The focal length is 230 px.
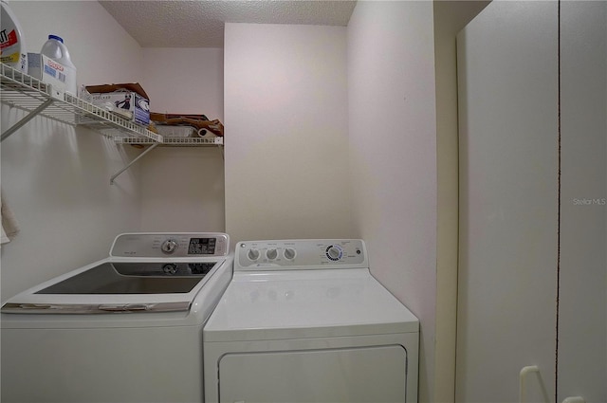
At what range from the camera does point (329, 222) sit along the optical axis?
5.62ft

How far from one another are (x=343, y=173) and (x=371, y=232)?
22.2 inches

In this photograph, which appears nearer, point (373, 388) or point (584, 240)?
point (584, 240)

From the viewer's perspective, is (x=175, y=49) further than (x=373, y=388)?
Yes

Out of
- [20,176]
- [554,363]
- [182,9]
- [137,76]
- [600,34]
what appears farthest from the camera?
[137,76]

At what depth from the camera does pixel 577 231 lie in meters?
0.47

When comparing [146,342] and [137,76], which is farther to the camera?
[137,76]

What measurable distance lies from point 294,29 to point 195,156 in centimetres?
123

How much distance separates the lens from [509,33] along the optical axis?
60cm

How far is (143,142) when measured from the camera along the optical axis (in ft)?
5.19

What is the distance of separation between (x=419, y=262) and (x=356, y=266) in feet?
1.94

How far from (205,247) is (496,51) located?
156cm

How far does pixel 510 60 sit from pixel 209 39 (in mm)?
1992

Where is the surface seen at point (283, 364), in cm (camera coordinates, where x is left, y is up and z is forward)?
(7, -55, 78)

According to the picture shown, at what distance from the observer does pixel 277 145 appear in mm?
1657

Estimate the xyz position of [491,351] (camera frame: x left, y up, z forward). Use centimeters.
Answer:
(-53, -42, 64)

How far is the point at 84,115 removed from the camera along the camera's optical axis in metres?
1.13

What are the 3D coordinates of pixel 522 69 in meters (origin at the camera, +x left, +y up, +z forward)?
(-0.54, 0.32, 0.56)

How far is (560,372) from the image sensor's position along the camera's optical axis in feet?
1.62

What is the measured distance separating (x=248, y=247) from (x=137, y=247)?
27.4 inches

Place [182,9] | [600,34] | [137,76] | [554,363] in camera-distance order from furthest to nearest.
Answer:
[137,76] > [182,9] > [554,363] > [600,34]

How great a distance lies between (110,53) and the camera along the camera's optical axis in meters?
1.54

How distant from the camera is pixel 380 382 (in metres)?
0.81
